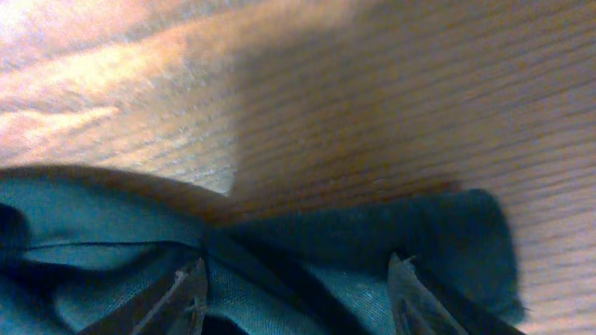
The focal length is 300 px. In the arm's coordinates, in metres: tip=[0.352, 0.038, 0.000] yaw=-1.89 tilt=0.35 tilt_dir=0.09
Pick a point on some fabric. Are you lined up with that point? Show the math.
Fabric: at (94, 241)
Spot straight below the gripper: (297, 268)
Gap right in the image: about -0.073 m
Gap up in the image: about 0.007 m
Image right, in the arm's axes = (cos(yaw), sin(yaw)) = (cos(-1.89), sin(-1.89)) = (-0.314, -0.949)
Image up, in the arm's axes = (-sin(yaw), cos(yaw)) = (0.949, -0.314)
Move = gap right * image right + gap up * image up = -0.073 * (-0.314, -0.949) + 0.007 * (0.949, -0.314) = (0.030, 0.067) m
Target = tip + move = (0.352, 0.038) + (0.030, 0.067) = (0.382, 0.105) m
Length of the move = sqrt(0.030^2 + 0.067^2) = 0.073 m
Lined up (within 0.02 m)? 0.073 >= 0.02, so no
